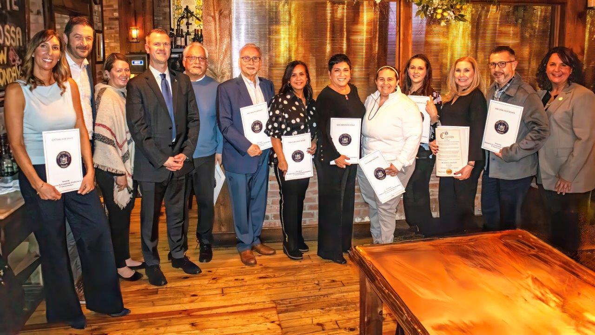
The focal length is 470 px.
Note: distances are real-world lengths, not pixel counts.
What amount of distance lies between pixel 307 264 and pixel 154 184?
146 centimetres

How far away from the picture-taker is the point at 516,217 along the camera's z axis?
377 cm

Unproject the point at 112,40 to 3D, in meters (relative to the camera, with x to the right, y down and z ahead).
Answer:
(-4.01, -2.76, 10.27)

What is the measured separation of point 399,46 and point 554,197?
1.93 metres

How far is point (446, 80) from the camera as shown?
4746mm

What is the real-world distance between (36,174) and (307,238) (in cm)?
265

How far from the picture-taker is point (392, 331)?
9.99 feet

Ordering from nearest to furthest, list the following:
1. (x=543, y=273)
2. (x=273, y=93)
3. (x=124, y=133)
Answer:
(x=543, y=273) → (x=124, y=133) → (x=273, y=93)

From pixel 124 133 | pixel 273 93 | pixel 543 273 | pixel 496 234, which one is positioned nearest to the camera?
pixel 543 273

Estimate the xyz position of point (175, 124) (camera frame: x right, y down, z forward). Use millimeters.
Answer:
(-940, -326, 3633)

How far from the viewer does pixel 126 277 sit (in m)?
3.79

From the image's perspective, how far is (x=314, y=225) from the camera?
15.5 ft

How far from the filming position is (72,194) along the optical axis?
290 centimetres

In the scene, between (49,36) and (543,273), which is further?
(49,36)

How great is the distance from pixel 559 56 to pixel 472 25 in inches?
48.3

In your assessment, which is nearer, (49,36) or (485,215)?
(49,36)

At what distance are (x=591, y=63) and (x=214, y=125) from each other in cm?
387

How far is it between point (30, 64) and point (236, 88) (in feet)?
5.27

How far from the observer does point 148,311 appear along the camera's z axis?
3273 mm

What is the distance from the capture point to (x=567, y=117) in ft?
11.8

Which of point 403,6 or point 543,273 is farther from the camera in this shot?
point 403,6

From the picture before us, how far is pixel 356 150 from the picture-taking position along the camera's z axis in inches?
153

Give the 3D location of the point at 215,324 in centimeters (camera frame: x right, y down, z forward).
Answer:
(-54, 103, 311)
